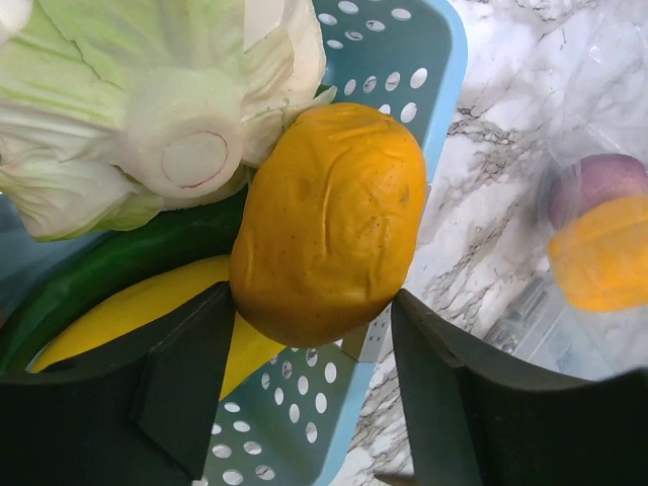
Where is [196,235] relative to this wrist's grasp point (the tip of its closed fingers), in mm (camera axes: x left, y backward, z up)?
(50, -24, 24)

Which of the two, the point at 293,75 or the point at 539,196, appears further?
the point at 539,196

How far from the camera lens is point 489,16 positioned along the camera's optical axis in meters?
0.272

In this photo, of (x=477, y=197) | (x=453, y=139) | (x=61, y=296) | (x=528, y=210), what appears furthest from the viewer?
(x=528, y=210)

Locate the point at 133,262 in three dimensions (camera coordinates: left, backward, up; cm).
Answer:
(7.9, -16.2, -0.6)

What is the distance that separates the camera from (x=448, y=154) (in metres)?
0.282

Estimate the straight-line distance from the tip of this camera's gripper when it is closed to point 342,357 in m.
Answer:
0.039

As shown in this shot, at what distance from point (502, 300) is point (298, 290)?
0.960 feet

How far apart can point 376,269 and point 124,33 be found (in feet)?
0.294

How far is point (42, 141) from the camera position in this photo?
10.0 cm

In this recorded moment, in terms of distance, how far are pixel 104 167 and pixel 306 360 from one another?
0.403 ft

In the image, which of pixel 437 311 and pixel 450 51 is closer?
pixel 450 51

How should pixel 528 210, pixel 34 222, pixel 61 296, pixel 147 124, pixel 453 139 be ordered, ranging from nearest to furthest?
pixel 147 124, pixel 34 222, pixel 61 296, pixel 453 139, pixel 528 210

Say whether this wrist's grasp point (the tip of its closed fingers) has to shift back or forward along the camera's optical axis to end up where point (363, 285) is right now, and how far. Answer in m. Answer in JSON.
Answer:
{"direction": "back", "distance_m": 0.027}

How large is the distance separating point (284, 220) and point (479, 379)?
7.6 centimetres

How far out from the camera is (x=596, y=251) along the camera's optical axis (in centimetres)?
28.6

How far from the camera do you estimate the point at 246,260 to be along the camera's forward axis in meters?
0.130

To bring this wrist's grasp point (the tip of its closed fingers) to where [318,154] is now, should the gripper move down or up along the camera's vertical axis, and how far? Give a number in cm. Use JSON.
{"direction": "up", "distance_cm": 4.7}

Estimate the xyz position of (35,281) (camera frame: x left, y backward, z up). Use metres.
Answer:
(0.125, -0.168, -0.015)

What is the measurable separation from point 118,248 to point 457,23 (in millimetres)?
160

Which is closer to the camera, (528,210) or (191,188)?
(191,188)

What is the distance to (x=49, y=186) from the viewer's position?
0.117 metres

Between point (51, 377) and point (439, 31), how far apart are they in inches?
6.46

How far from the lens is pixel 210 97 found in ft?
0.351

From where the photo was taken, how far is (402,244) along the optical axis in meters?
0.124

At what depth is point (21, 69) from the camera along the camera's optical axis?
0.089m

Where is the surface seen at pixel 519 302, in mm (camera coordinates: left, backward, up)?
(-180, -367, -51)
